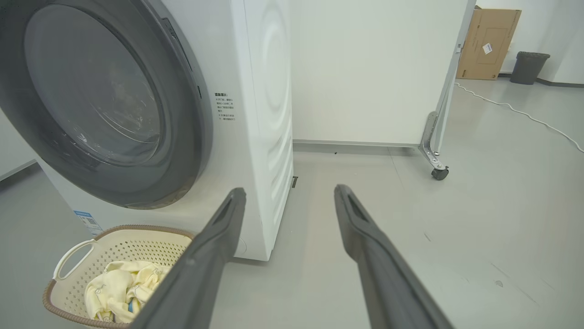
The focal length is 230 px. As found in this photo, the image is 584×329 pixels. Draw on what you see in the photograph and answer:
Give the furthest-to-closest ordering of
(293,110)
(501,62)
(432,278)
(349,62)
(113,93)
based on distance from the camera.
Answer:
(501,62) → (293,110) → (349,62) → (432,278) → (113,93)

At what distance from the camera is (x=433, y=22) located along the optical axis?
797 millimetres

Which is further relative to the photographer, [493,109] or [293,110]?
[493,109]

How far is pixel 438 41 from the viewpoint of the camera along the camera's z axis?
82.8cm

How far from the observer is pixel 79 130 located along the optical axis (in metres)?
0.49

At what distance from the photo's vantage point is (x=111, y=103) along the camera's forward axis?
48.1 centimetres

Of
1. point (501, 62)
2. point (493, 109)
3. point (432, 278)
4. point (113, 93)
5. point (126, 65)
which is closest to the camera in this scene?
point (126, 65)

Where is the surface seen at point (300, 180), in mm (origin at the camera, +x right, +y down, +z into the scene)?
(43, 71, 964)

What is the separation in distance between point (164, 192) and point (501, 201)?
1079 millimetres

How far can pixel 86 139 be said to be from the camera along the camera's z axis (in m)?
0.50

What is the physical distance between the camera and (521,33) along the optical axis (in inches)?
89.01

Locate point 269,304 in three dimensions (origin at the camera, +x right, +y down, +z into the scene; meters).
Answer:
(-0.051, 0.336, 0.541)

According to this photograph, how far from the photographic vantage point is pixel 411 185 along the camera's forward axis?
0.91m

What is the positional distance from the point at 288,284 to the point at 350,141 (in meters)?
0.71

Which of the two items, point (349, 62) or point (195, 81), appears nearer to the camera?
point (195, 81)

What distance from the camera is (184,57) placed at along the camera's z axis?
329 mm

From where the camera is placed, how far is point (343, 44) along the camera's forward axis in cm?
86.9

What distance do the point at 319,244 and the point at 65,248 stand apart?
0.81 metres

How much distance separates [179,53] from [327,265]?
1.937 ft

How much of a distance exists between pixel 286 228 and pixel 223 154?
1.311 ft

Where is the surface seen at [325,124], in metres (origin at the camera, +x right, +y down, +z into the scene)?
(0.159, -0.180, 1.051)

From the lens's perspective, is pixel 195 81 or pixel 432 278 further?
pixel 432 278

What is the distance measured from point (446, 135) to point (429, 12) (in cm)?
72.6
